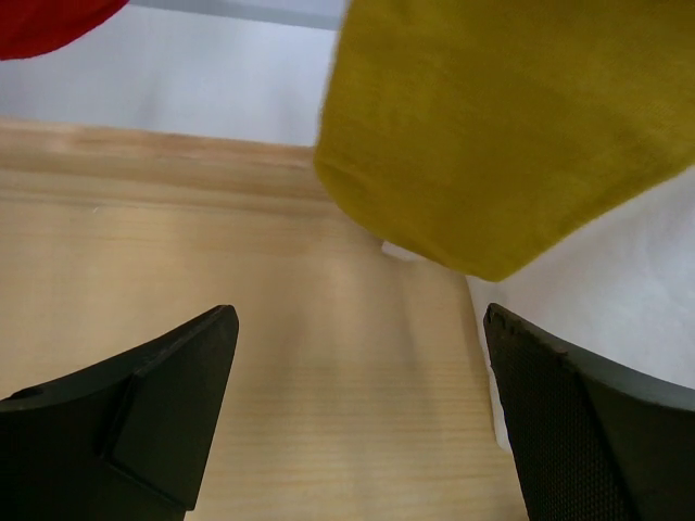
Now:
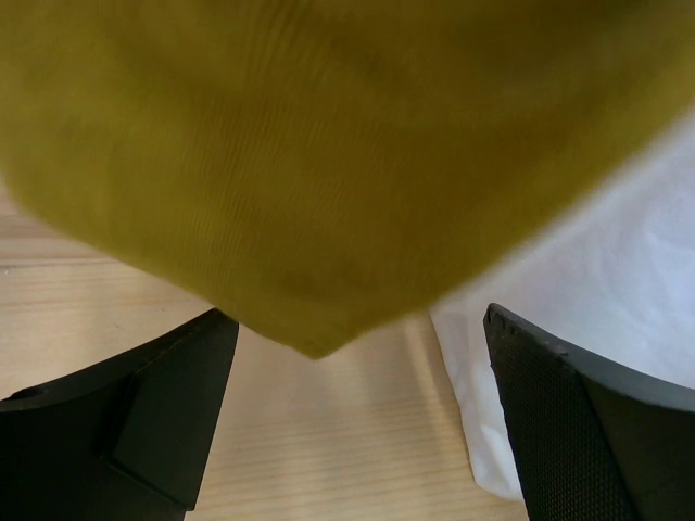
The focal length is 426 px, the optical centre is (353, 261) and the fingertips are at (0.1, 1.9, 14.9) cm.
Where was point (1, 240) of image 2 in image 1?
[97, 179]
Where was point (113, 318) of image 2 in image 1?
[186, 261]
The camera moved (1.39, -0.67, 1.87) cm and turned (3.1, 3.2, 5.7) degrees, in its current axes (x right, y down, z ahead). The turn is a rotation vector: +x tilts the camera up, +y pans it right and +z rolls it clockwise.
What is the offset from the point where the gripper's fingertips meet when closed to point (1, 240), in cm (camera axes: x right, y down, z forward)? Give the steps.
In image 1: (97, 179)
Lens distortion: small
Without the rotation = (97, 179) rotated by (-3.1, -3.2, -5.7) degrees = (60, 228)
Parallax in x = 60 − 1 = 59 px
Pixels from centre = 60 − 353 = -293 px
Depth = (focal length × move right − pixels from centre × move ahead) ÷ parallax = (426 × 1.39 − (-293) × 1.87) ÷ 59 = (592.14 − (-547.91)) ÷ 59 = 1140.05 ÷ 59 = 19.3 cm
Right of the camera ≈ -16.2 cm
Down from the camera ≈ -1.0 cm
From the fingertips = (right, down, depth) − fingertips = (-16.2, -1.0, 19.3) − (0.1, 1.9, 14.9) = (-16.3, -2.9, 4.4) cm
Between the fingers? no
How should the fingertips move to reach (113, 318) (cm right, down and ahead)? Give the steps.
In image 1: (186, 261)
Lens distortion: small
Without the rotation = (186, 261) rotated by (-3.1, -3.2, -5.7) degrees = (159, 303)
Parallax in x = 159 − 113 = 46 px
Pixels from centre = 159 − 353 = -194 px
Depth = (focal length × move right − pixels from centre × move ahead) ÷ parallax = (426 × 1.39 − (-194) × 1.87) ÷ 46 = (592.14 − (-362.78)) ÷ 46 = 954.92 ÷ 46 = 20.8 cm
Right of the camera = (x − centre x) × depth ÷ focal length = (113 − 353) × 20.8 ÷ 426 = -11.7 cm
Down from the camera = (y − centre y) × depth ÷ focal length = (318 − 261) × 20.8 ÷ 426 = 2.8 cm
From the fingertips = (right, down, depth) − fingertips = (-11.7, 2.8, 20.8) − (0.1, 1.9, 14.9) = (-11.8, 0.9, 5.9) cm
Between the fingers? no
